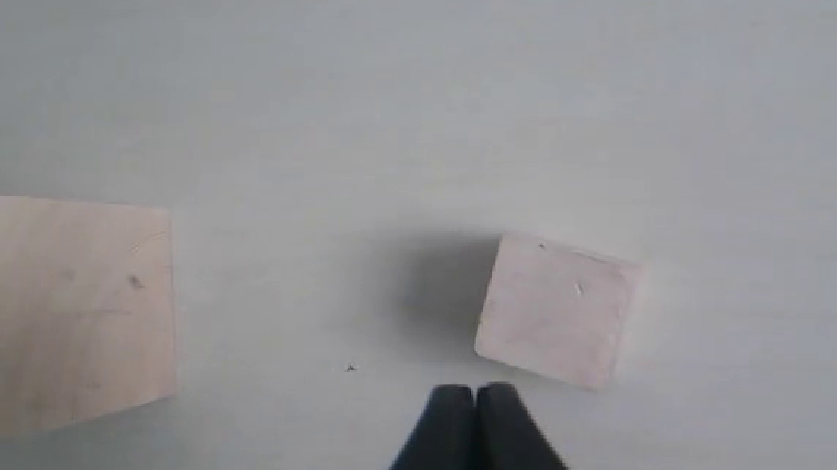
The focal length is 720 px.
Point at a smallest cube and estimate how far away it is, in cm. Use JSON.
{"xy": [558, 302], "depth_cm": 21.3}
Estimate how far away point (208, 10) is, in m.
0.30
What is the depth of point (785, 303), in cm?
23.1
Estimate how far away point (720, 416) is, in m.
0.24
